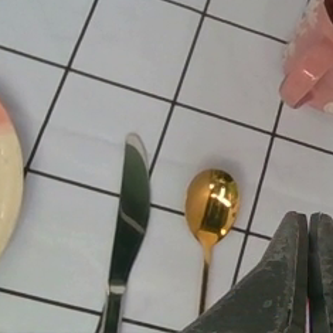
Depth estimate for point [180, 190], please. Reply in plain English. Approximately 18.5 in.
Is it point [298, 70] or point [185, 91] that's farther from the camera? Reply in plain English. Point [185, 91] is deeper.
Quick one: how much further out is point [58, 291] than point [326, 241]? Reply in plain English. 13.0 in farther.
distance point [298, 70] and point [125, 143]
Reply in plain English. That's roughly 5.8 in.
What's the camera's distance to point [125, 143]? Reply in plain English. Roughly 18.7 in from the viewpoint.
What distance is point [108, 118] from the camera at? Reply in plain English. Roughly 18.9 in from the viewpoint.
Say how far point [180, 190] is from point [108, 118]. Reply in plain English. They're about 3.0 in apart.
